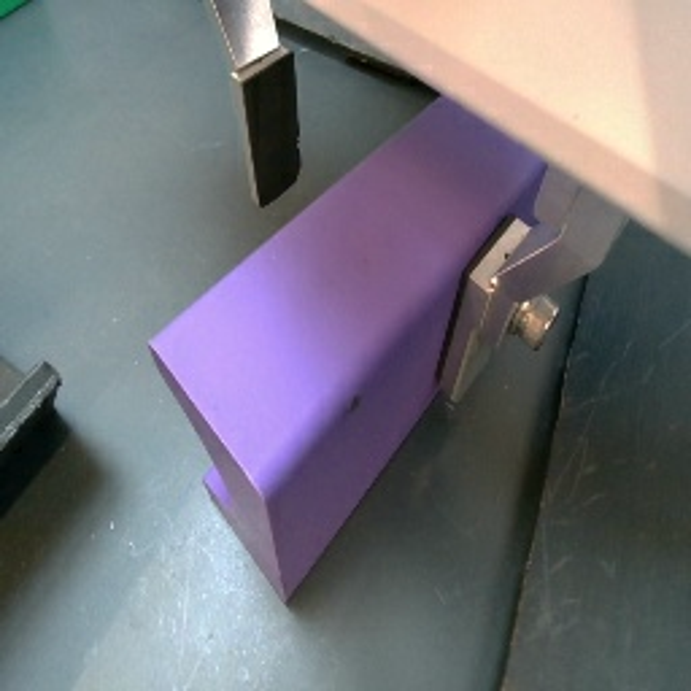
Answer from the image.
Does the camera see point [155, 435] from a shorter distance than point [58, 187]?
yes

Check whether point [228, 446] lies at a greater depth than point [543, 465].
no

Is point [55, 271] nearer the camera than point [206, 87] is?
yes

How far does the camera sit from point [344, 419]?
8.1 cm

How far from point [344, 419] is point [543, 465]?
8.8 cm

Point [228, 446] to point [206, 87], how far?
20.9 cm

